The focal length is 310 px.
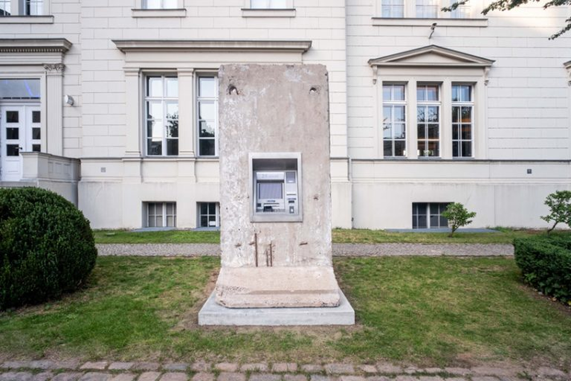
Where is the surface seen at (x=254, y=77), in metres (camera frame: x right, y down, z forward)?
(-0.41, -1.46, 4.06)

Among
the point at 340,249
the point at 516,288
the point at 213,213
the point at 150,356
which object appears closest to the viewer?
the point at 150,356

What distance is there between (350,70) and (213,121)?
548cm

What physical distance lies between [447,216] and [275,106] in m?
7.09

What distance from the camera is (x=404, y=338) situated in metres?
3.50

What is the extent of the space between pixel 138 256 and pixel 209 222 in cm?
467

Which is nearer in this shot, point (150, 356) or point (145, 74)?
point (150, 356)

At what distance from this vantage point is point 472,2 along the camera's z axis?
38.8ft

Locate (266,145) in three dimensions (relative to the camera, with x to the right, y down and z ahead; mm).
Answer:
(-243, -588, 4039)

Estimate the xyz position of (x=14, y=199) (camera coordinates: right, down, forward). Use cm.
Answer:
(-381, 12, 439)

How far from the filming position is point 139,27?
11172mm

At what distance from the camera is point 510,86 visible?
38.9 ft

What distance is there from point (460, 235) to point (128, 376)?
9.42 metres

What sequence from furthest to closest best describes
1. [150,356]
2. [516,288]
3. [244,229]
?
[516,288], [244,229], [150,356]

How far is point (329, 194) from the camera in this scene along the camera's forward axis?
404 cm

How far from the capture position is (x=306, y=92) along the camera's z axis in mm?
4062

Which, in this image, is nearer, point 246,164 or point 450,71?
point 246,164

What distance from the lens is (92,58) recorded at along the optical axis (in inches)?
437

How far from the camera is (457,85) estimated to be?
1209cm

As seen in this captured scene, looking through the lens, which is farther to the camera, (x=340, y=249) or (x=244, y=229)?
(x=340, y=249)

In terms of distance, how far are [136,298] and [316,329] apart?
2734 mm

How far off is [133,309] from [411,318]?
3.69m

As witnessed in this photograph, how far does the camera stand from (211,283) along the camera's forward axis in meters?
5.23
